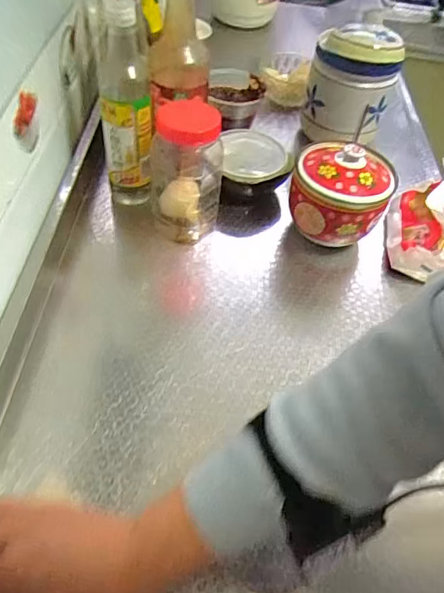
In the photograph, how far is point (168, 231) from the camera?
0.60m

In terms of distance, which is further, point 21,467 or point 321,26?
point 321,26

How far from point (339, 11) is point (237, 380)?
3.801ft

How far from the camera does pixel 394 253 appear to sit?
0.60m

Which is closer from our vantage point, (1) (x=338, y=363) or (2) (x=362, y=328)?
(1) (x=338, y=363)

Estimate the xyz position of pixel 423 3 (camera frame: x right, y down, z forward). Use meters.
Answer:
(0.488, -0.706, 1.164)

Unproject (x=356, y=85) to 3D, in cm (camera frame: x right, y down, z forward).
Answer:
(19.1, -29.9, 67.9)

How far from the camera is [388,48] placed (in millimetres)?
648

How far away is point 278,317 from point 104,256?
0.29 m

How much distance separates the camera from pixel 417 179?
1875 mm

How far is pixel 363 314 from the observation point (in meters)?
0.56

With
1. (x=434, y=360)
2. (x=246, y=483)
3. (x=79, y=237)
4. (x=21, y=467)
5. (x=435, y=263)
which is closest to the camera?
(x=434, y=360)

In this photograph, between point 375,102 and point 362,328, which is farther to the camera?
point 375,102

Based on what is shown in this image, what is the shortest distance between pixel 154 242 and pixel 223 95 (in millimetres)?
268

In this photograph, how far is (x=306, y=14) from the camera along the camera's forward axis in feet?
3.76

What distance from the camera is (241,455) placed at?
0.955 feet

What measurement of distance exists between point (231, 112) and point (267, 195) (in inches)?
6.54

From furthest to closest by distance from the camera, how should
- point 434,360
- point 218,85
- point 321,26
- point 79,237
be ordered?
point 321,26
point 218,85
point 79,237
point 434,360

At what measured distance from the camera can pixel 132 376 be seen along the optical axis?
1.556 feet

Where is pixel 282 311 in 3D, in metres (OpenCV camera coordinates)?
(0.072, 0.018, 0.554)

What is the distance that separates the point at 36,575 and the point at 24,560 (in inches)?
0.51

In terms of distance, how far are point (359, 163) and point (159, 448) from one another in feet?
1.27

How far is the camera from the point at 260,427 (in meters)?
0.30
